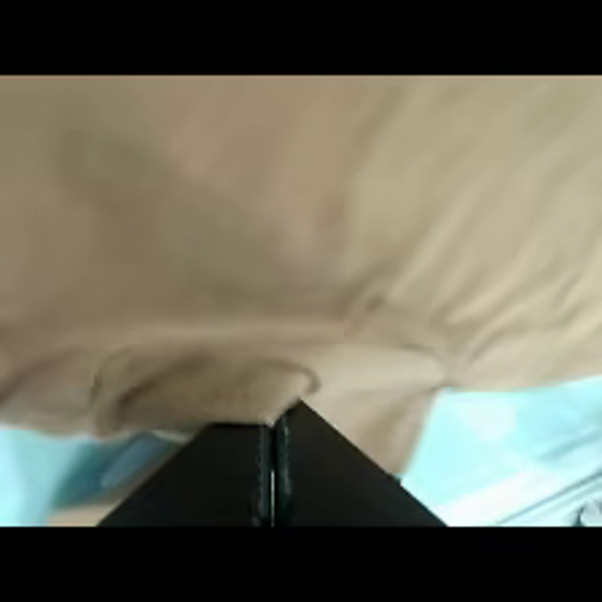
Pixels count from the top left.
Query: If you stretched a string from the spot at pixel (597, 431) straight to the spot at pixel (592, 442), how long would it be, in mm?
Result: 13
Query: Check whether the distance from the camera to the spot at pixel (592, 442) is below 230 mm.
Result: no
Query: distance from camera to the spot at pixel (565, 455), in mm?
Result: 516
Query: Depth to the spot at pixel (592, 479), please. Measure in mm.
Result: 590
